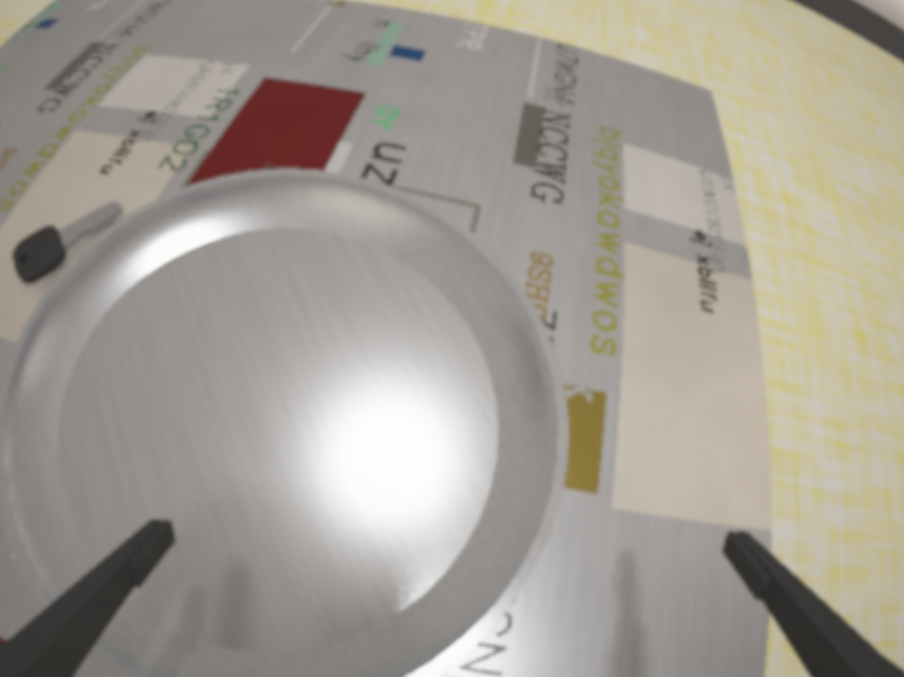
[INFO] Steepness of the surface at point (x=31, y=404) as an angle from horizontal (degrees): 37
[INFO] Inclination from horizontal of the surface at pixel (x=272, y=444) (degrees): 0
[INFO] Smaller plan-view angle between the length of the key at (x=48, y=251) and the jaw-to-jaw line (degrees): 40
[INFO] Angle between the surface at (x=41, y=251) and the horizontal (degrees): 0
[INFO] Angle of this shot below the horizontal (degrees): 60
